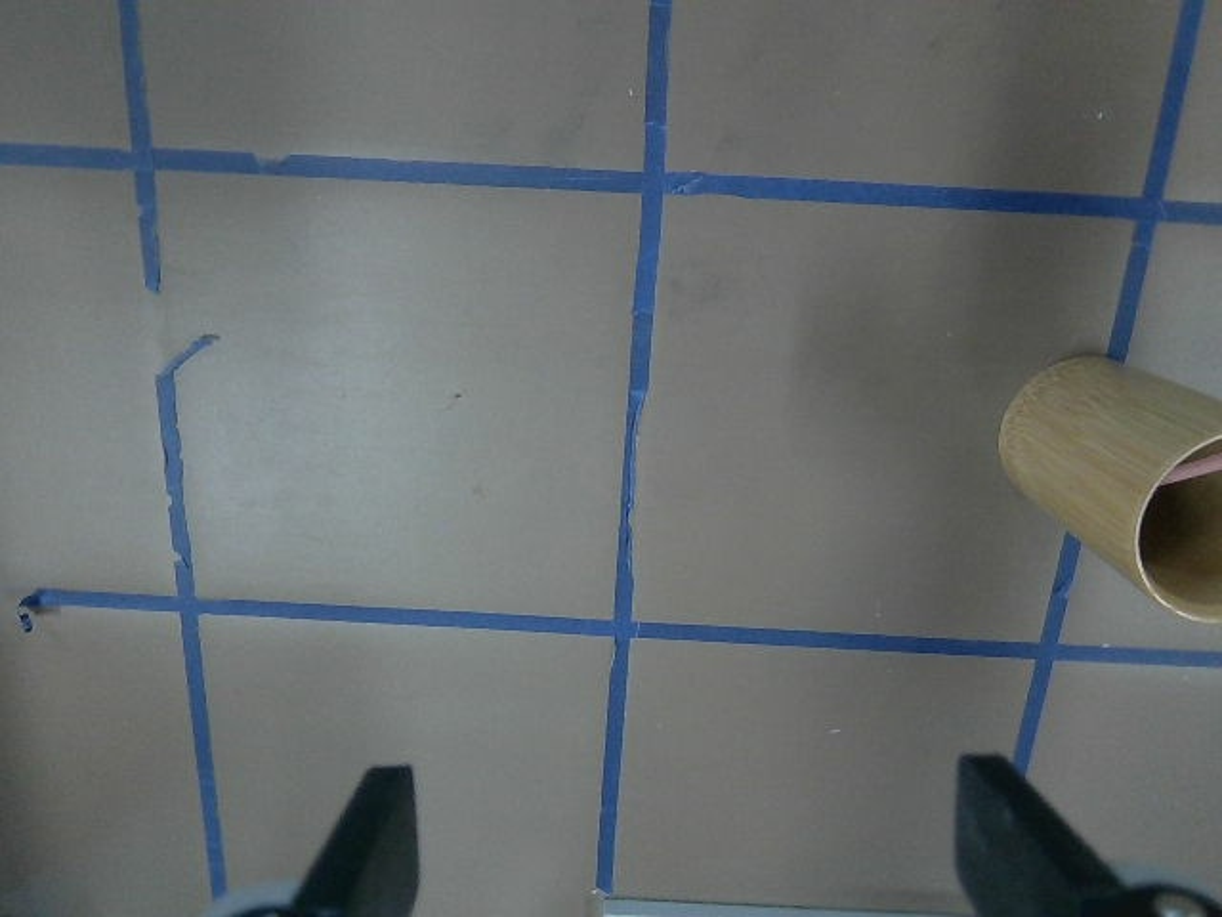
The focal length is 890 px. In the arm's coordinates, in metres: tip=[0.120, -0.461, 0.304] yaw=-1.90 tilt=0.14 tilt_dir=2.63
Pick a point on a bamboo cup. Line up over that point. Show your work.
Bamboo cup: at (1096, 430)
Where the gripper would land: (652, 422)
Gap right in the image ≈ 0.187 m
Gap up in the image ≈ 0.009 m
Image right, in the arm's axes = (cos(yaw), sin(yaw)) = (cos(-1.90), sin(-1.90)) = (-0.323, -0.946)
Image up, in the arm's axes = (-sin(yaw), cos(yaw)) = (0.946, -0.323)
Move = gap right × image right + gap up × image up = 0.187 × (-0.323, -0.946) + 0.009 × (0.946, -0.323) = (-0.052, -0.180) m
Goal = tip + move = (0.120, -0.461) + (-0.052, -0.180) = (0.068, -0.641) m
Length of the move = √((-0.052)² + (-0.180)²) = 0.187 m
Lined up before the move (within 0.02 m)? 0.187 ≥ 0.02, so no
